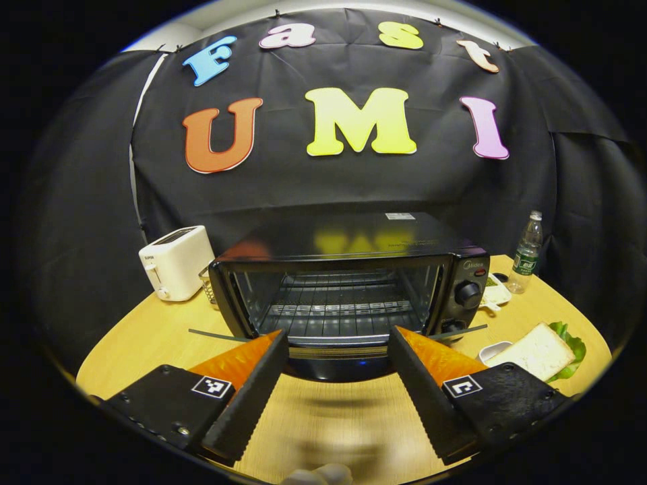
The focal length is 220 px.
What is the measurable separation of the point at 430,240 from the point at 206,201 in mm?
633

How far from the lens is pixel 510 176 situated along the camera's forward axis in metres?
0.499

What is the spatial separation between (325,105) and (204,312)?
2.248ft

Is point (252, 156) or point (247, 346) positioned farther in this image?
point (252, 156)

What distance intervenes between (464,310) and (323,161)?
1.702 ft

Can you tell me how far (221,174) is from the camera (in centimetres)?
57.2

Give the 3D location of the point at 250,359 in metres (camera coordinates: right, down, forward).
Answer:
(-0.042, 0.073, 0.099)

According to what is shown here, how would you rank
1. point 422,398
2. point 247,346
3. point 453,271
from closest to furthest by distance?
point 422,398 → point 247,346 → point 453,271

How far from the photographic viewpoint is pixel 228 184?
1.899 feet

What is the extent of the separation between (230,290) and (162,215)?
64.0cm

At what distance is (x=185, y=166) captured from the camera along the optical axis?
566 mm

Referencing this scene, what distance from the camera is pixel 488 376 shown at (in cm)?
5.3

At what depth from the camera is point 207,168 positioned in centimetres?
56.8

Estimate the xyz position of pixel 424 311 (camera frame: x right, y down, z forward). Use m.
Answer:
(0.130, 0.102, 0.244)

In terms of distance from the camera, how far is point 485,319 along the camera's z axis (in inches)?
11.19

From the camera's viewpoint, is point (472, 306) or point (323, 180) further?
point (323, 180)

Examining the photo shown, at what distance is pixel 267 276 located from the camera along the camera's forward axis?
0.336 m
